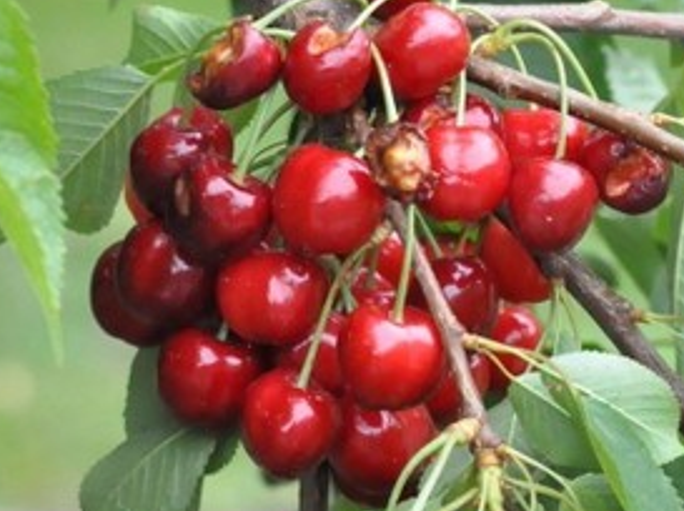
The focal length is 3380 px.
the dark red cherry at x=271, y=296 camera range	27.9 inches.
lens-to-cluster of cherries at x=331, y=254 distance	27.6 inches.
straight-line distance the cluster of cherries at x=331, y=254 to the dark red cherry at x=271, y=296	0.7 inches.
